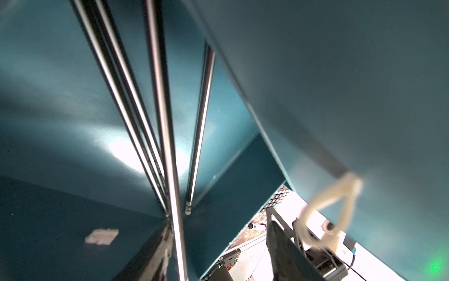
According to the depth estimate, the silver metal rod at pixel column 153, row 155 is 0.13 meters from the camera.
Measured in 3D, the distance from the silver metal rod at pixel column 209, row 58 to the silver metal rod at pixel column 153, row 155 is 0.08 meters.
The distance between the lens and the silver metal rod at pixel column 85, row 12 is 0.08 meters.
